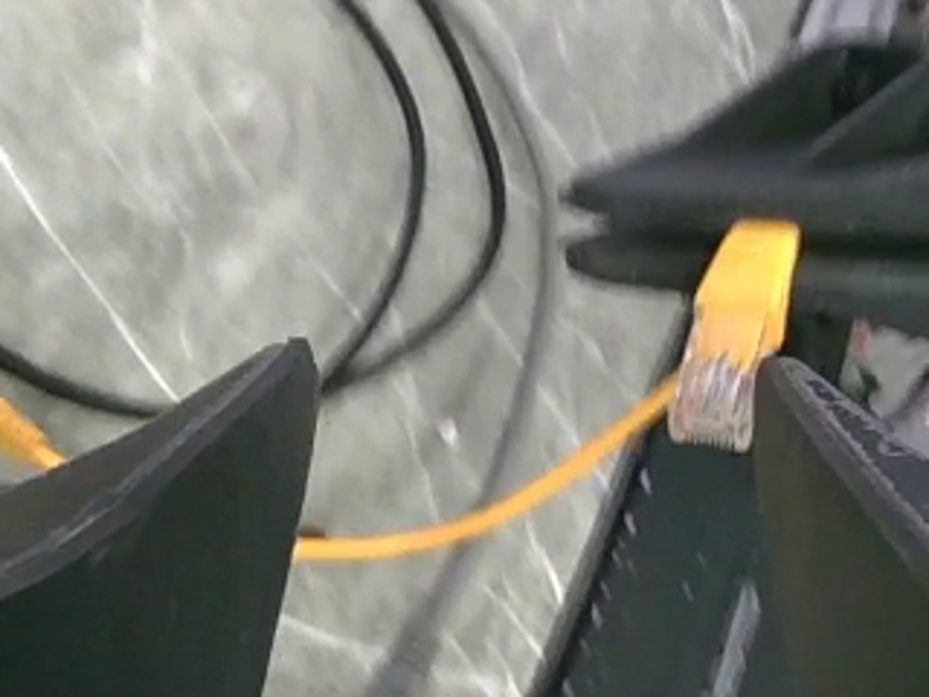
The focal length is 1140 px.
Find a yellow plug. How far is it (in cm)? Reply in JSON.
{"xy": [744, 291], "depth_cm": 17.5}
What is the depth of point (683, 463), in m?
0.488
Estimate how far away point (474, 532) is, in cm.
42.3
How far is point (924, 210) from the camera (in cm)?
18.9
